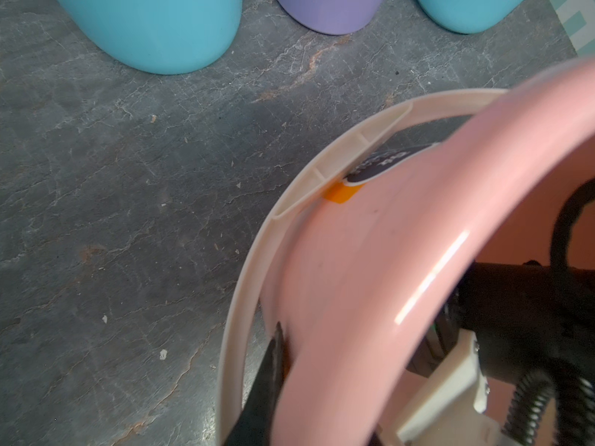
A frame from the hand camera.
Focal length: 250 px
What's the z-distance of the spot at pixel [68, 282] from the camera? No need to be exact. Answer in a sentence.
Its depth is about 23 cm.
Am I right that the spot at pixel [396, 29] is closer to the camera than the spot at pixel [264, 375], or not? Return a boolean.
False
How much further from the lens than the spot at pixel [252, 206] is the spot at pixel [447, 42]? No need to be exact. Answer in a sentence.
The spot at pixel [447, 42] is farther by 11 cm.
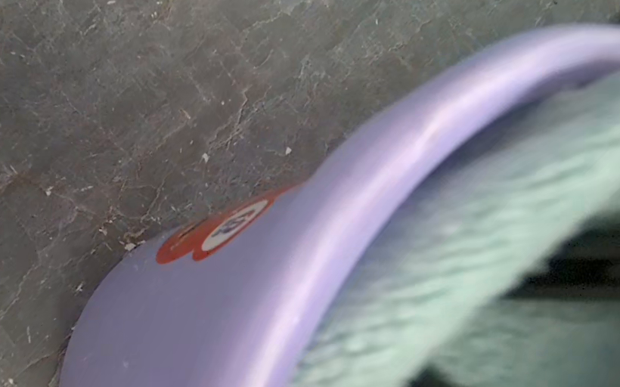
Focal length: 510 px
What's the z-distance of the spot at pixel [562, 74] from the camera? No need to be exact. Answer in a sentence.
Its depth is about 9 cm.
Am I right that the spot at pixel [61, 130] is closer to the camera than the spot at pixel [469, 165], or not? Return a boolean.
False
